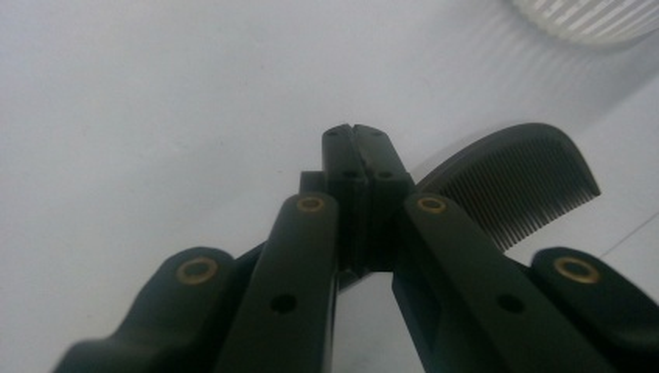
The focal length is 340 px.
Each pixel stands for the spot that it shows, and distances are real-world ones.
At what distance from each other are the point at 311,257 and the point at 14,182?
156 millimetres

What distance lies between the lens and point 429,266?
6.7 cm

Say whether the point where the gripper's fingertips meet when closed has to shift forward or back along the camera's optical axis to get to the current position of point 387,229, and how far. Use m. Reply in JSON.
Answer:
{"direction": "back", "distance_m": 0.021}

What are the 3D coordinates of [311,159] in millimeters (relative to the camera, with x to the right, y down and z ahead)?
(-9, -13, 160)

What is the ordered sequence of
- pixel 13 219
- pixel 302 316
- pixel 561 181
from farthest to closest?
1. pixel 561 181
2. pixel 13 219
3. pixel 302 316

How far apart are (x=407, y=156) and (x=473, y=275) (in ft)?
0.363

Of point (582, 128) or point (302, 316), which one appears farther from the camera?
point (582, 128)

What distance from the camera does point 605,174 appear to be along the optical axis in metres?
0.173

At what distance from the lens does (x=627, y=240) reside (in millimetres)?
168

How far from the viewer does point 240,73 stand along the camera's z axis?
0.538ft

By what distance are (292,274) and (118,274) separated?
119 mm

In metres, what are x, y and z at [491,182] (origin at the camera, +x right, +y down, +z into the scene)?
(0.076, -0.002, 0.158)

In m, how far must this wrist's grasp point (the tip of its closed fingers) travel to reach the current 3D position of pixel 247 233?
0.065

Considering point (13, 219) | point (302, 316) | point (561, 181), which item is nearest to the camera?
point (302, 316)

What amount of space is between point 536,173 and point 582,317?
0.423 ft

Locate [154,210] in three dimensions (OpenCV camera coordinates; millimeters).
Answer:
(-78, 11, 149)

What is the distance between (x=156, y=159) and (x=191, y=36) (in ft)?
0.209

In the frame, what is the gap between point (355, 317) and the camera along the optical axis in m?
0.149

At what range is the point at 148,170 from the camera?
0.152 metres

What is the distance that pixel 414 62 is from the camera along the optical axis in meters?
0.174

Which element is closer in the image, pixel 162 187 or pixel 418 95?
pixel 162 187

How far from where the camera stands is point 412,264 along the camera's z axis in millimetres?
76

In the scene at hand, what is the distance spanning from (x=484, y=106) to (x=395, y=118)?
48mm

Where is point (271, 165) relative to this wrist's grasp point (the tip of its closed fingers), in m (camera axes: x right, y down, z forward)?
(-0.032, -0.005, 0.050)

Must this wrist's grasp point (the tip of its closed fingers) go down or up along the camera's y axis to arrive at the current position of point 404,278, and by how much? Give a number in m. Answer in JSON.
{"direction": "down", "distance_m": 0.027}

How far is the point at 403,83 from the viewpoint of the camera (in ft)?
0.563
